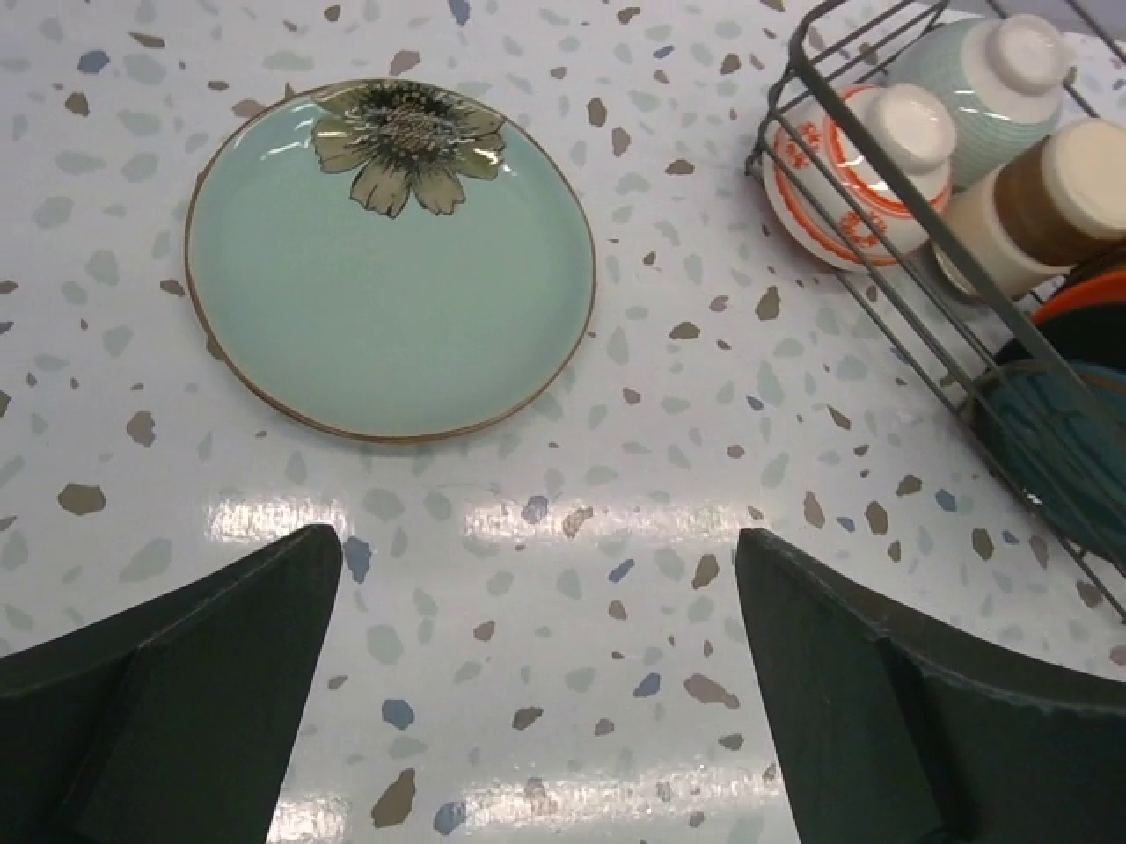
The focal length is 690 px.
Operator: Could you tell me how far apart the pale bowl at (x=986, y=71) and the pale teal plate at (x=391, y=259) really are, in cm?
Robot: 35.9 centimeters.
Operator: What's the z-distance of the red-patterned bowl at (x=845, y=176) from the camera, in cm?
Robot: 36.2 centimeters.
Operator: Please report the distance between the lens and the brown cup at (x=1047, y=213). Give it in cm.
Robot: 34.9 centimeters.
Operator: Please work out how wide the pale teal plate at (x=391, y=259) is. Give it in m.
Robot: 0.198 meters.
